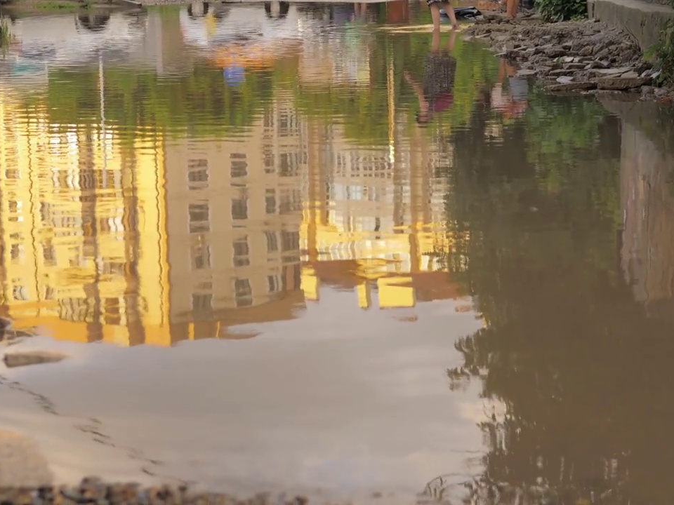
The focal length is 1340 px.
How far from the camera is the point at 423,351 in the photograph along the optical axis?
565 centimetres

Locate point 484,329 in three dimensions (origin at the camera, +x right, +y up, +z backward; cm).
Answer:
(66, -34, -597)

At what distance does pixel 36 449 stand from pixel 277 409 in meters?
0.91

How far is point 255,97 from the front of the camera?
15.2 metres

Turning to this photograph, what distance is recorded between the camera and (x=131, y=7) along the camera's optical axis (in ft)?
144

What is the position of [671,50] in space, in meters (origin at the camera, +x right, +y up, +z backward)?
(3.57, 2.15, -14.31)

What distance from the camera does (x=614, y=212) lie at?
824 cm

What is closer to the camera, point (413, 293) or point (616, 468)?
point (616, 468)

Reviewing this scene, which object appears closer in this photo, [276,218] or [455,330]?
[455,330]

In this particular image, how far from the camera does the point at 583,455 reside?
4.48 metres

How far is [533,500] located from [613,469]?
386 mm

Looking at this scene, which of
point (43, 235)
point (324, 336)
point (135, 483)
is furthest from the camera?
point (43, 235)

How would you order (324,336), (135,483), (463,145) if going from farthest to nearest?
(463,145) > (324,336) > (135,483)

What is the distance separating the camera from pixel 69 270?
23.1 feet

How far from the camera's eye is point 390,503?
4096 millimetres

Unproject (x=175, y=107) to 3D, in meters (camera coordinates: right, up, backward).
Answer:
(-1.76, 1.58, -14.59)

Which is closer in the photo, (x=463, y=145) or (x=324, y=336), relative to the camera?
(x=324, y=336)

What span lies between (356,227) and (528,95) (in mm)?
7287

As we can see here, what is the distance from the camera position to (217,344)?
5771mm

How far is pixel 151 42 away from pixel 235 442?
23.0 m

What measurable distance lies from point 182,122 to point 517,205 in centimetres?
544

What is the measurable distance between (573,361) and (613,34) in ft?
47.5

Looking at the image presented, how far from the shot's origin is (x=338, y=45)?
2480cm
